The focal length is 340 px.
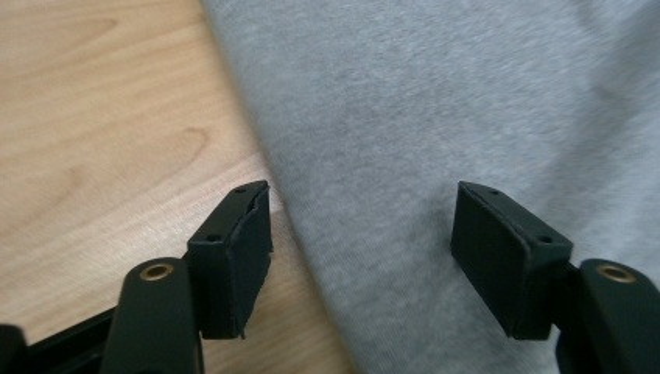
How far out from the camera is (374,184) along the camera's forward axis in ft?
0.32

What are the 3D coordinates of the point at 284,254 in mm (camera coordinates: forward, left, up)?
(97, 13, -19)

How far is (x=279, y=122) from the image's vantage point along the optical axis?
0.10m

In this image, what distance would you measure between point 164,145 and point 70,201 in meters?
0.03

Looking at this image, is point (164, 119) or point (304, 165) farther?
point (164, 119)

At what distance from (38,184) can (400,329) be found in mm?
121

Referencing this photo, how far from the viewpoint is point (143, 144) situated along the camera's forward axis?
0.384 ft

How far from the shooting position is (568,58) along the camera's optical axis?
135mm

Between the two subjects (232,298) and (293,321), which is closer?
(232,298)

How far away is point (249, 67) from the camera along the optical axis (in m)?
0.12

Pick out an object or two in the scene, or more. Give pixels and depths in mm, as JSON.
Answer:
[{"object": "sweatpants", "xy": [469, 117], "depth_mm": 114}]

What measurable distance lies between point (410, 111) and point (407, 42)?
0.04 meters

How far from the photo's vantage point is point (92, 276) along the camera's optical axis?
3.96 inches

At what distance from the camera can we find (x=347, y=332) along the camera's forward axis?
3.29 inches

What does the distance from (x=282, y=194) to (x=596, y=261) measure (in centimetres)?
7.4

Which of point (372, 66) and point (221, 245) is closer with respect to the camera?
point (221, 245)

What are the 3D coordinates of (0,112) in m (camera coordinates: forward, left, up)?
(0.118, 0.116, 0.026)

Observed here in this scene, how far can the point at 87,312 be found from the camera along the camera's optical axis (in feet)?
0.32
